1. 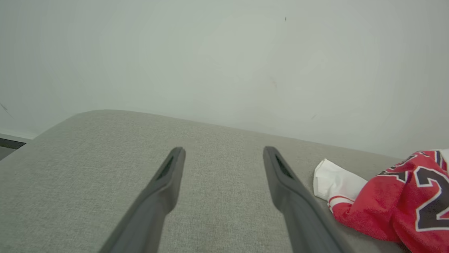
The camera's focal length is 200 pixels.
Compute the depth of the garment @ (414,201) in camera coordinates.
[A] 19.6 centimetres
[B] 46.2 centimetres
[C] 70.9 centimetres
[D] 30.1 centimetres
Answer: A
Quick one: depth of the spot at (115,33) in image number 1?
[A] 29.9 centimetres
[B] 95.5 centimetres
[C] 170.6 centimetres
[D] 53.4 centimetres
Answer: D
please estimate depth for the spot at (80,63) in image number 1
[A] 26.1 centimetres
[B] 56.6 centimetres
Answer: B
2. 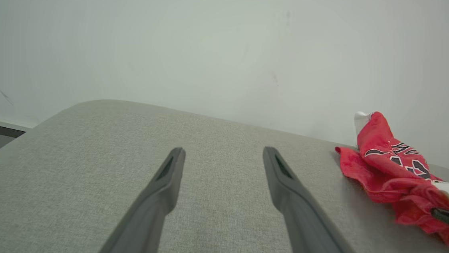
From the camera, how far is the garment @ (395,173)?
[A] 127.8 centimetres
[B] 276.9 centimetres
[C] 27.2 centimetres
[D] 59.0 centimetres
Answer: C
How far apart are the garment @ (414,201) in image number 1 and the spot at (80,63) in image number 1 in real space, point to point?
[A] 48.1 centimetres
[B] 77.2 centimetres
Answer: B
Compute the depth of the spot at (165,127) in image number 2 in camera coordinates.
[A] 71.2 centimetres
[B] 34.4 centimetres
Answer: B
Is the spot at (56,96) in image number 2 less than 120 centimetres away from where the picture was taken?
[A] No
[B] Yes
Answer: B
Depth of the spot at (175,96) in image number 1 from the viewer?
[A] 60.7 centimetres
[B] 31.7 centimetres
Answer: A
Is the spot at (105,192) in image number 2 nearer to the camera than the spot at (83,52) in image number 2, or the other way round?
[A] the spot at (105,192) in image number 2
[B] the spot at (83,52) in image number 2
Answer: A
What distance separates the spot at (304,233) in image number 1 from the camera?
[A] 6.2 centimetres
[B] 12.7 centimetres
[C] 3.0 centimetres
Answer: A
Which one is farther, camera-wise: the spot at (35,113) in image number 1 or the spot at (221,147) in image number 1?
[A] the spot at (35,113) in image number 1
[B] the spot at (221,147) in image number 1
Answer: A
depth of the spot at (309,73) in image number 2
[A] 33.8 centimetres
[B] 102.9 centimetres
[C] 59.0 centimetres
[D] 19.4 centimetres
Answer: C
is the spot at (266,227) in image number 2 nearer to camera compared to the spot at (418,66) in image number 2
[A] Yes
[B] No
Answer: A
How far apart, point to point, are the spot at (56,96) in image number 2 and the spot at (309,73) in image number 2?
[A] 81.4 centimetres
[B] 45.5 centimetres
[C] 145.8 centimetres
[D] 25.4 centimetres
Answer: A
